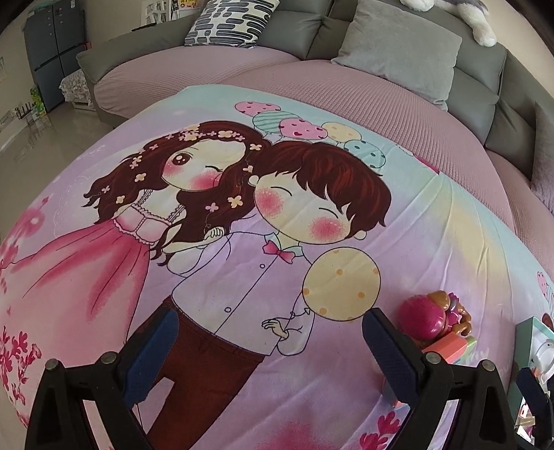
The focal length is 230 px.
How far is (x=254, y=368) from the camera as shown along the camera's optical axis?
12.4 centimetres

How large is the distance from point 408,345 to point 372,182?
0.193 m

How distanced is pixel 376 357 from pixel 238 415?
9.1 cm

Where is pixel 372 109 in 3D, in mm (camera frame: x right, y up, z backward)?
(192, 235, -389)

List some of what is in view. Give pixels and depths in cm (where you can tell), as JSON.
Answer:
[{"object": "orange block", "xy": [452, 345], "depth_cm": 10.4}, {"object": "floor", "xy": [9, 168]}]

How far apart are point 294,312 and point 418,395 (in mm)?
108

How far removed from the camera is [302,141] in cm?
26.1

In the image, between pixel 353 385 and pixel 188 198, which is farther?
pixel 188 198

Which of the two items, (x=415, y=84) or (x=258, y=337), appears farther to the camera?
(x=415, y=84)

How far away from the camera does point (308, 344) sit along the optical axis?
5.46 inches

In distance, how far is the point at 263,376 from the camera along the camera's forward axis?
0.122 m

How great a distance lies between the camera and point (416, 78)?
506 mm

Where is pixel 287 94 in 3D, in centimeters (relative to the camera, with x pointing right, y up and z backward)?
(2.3, 25.3, -39.2)

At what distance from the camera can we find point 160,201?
0.634 feet

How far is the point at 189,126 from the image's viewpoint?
26.1cm

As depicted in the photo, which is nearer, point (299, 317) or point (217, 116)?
point (299, 317)

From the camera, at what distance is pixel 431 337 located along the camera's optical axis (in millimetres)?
118

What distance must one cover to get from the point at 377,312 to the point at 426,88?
29.84 inches
